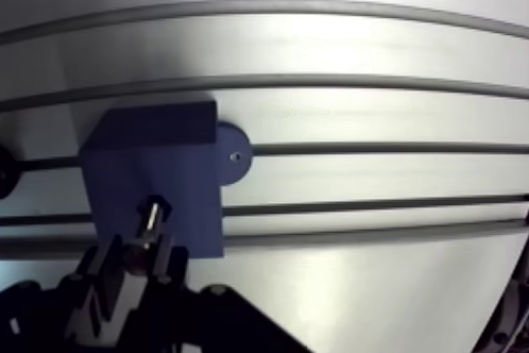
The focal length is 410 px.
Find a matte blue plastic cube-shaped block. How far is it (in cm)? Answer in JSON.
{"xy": [148, 151], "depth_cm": 20.8}
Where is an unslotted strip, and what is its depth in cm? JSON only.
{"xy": [341, 48], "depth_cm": 24.0}
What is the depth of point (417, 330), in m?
0.375
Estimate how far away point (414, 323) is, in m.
0.369
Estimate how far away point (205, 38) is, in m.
0.240
